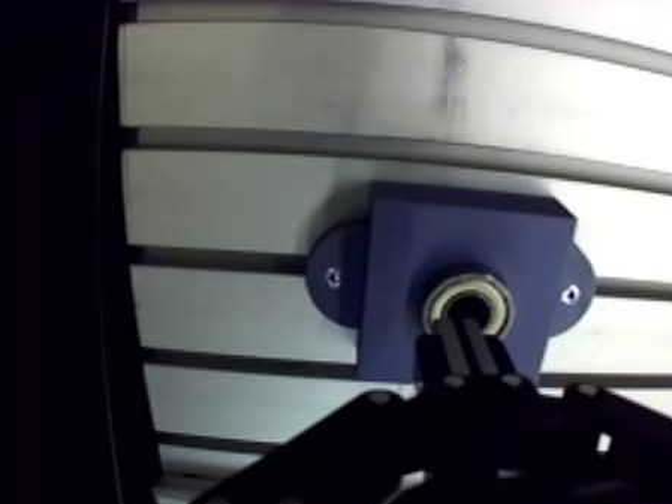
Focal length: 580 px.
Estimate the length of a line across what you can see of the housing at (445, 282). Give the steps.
Actual span ≈ 11.8 cm
Endpoints: (306, 282), (593, 282)
Apparent span = 593 − 306 = 287 px
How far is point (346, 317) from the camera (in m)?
0.230
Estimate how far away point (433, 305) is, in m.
0.203
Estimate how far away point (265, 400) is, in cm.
26.2
